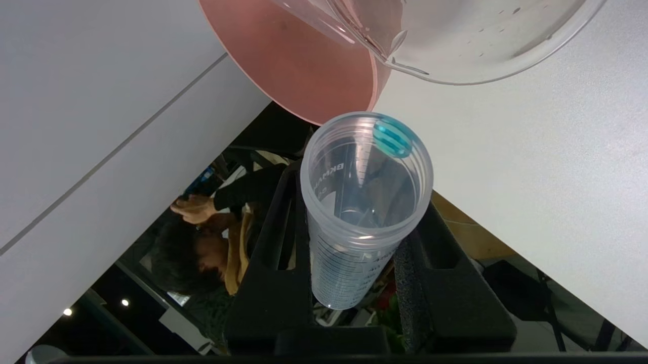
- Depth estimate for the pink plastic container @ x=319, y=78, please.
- 26.7 cm
